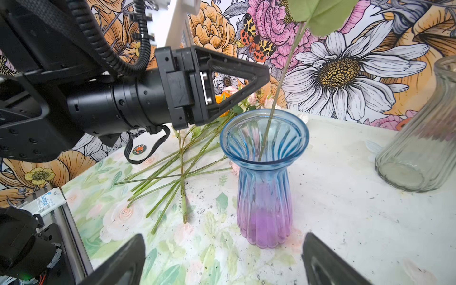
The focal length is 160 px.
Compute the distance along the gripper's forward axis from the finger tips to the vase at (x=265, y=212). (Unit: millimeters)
Roughly 106 mm
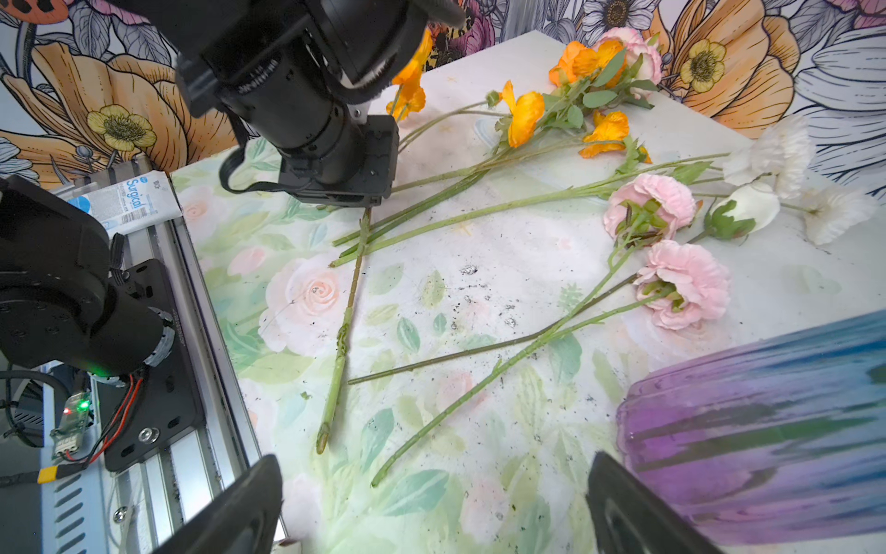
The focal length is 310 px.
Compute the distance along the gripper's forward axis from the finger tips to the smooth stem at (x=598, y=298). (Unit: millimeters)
Roughly 215 mm
